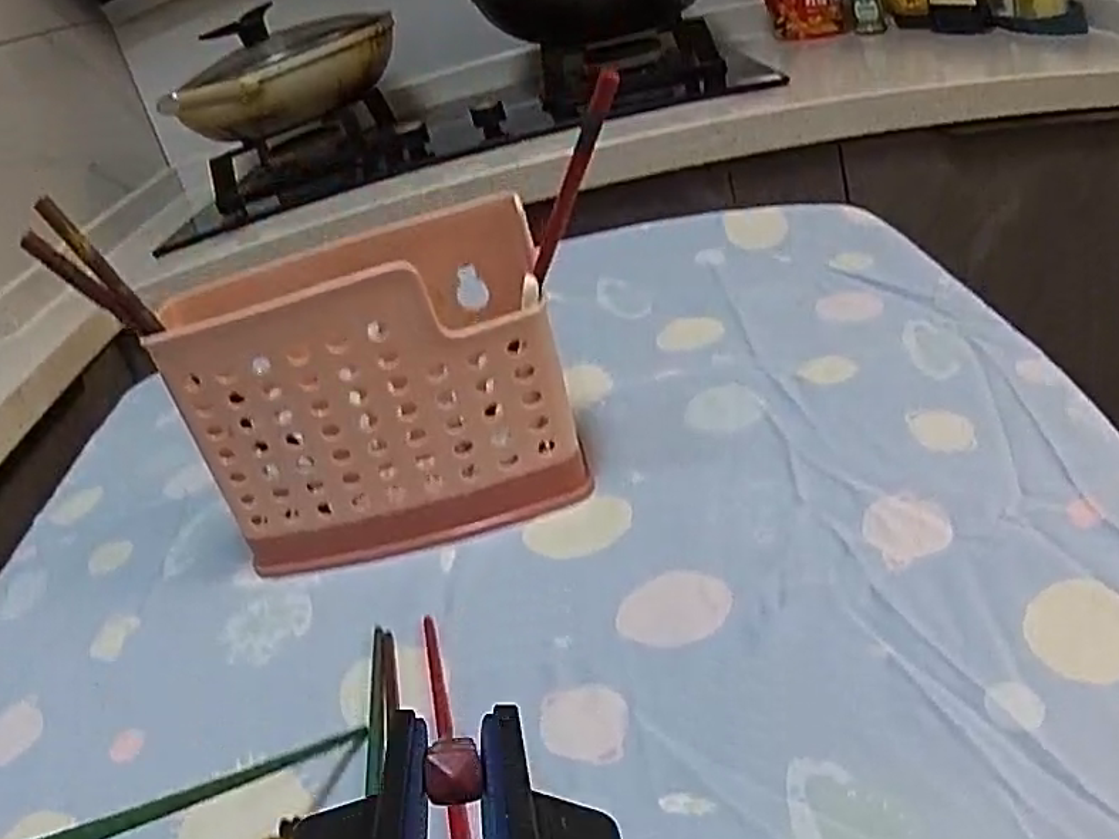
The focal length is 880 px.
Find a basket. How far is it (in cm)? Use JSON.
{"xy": [368, 397], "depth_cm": 39.9}
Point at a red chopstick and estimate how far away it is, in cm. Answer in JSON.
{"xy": [606, 83], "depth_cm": 31.5}
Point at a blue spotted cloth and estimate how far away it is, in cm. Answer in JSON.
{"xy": [890, 660], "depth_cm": 29.8}
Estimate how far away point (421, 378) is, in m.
0.40
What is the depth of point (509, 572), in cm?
40.7
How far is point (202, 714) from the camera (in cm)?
38.8
